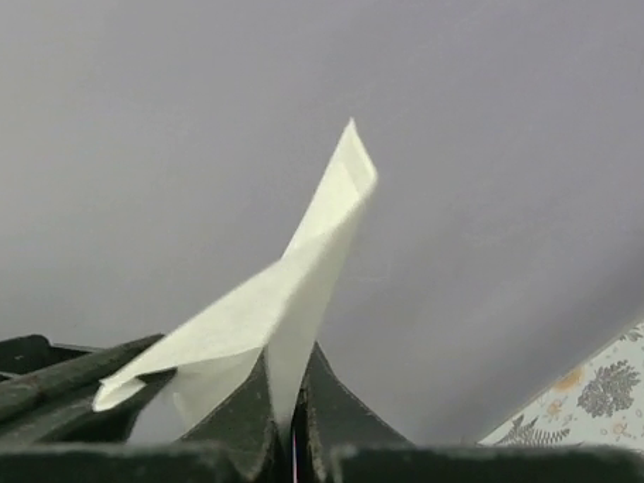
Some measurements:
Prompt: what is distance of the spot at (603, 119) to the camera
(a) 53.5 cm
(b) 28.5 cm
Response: a

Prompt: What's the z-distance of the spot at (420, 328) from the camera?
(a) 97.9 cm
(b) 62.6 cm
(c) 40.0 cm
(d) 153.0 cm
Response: b

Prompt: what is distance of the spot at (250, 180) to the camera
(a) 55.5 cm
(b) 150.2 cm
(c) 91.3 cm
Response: a

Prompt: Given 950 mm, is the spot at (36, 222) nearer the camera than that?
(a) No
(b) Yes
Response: b

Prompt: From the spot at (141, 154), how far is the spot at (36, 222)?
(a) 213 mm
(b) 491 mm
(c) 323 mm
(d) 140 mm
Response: d

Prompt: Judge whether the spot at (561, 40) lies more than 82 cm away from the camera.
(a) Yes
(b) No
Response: b

